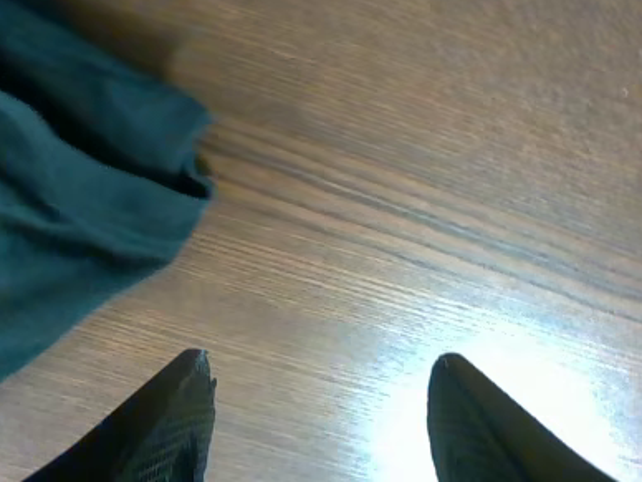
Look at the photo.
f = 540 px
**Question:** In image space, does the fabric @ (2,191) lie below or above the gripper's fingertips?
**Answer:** The fabric @ (2,191) appears above the gripper's fingertips in the shot.

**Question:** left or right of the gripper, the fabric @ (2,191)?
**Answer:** Left, I think.

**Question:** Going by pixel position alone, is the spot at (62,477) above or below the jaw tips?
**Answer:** The spot at (62,477) appears below the jaw tips in the picture.

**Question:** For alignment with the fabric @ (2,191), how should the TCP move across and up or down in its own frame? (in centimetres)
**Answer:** Move 13.4 centimetres to the left and 2.5 centimetres down.

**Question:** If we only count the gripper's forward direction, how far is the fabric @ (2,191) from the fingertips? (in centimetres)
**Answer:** Roughly 12.9 centimetres.

